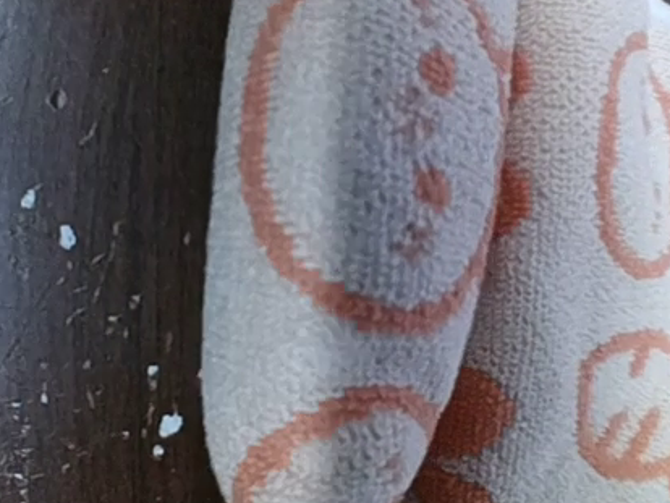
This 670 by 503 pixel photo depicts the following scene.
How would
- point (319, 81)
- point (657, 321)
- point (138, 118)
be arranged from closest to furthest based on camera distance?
1. point (319, 81)
2. point (138, 118)
3. point (657, 321)

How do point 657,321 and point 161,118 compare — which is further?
point 657,321

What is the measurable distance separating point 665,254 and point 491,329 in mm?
53

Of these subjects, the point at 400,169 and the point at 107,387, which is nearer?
the point at 400,169

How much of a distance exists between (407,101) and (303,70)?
0.01 metres

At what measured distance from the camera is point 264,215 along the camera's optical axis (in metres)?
0.07

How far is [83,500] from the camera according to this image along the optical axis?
0.09 m

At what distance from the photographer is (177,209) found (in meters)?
0.10

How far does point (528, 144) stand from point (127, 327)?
0.267 feet

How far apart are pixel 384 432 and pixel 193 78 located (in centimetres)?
6.9

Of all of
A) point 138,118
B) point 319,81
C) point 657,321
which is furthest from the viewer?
point 657,321

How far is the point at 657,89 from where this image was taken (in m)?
0.11

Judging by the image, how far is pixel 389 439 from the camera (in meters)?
0.07

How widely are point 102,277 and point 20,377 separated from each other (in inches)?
1.02

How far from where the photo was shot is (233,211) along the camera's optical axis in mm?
69

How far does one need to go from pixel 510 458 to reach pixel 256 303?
0.07m

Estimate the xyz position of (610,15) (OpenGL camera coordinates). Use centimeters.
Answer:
(6.0, 4.9, -9.9)

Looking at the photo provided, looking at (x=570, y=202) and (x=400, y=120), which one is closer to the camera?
(x=400, y=120)

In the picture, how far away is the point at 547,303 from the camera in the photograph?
102 millimetres

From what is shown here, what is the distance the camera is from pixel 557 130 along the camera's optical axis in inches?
3.89

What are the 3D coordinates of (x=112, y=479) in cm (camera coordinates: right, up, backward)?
(-4.3, -4.6, -9.5)

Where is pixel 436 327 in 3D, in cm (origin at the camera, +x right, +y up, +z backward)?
(1.3, -1.0, -7.0)

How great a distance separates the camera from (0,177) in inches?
3.37
